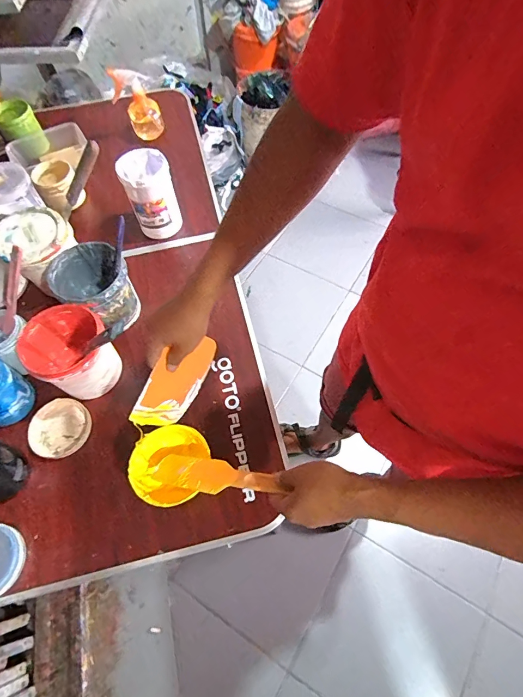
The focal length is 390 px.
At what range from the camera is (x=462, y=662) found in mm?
1070

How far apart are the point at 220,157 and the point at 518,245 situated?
1.700 metres

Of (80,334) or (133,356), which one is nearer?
(80,334)

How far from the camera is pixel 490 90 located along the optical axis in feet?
0.674

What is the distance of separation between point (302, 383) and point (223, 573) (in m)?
0.657

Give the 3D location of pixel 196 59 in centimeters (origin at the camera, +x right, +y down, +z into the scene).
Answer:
(-29.7, -133.2, 178.9)

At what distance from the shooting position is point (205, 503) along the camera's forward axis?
1.951ft

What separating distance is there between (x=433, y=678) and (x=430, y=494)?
106.9 centimetres

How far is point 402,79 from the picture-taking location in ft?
0.884

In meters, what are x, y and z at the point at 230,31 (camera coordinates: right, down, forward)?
(-0.139, -1.412, 1.727)

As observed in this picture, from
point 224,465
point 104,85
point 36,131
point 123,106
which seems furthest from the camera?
point 104,85

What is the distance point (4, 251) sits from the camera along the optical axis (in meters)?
0.680

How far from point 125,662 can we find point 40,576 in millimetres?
721

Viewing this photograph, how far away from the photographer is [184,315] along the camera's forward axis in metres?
0.491

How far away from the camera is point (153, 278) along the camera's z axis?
0.810 meters

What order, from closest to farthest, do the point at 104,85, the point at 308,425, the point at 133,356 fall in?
1. the point at 133,356
2. the point at 308,425
3. the point at 104,85

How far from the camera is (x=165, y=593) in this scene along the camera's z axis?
3.596 ft

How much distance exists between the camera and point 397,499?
363mm

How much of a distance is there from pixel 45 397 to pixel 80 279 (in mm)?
226

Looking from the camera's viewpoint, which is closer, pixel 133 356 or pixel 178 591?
pixel 133 356

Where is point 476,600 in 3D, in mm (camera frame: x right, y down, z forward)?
(637, 747, 1150)

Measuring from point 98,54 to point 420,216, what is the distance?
213.9 centimetres

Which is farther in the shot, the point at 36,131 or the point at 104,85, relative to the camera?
the point at 104,85
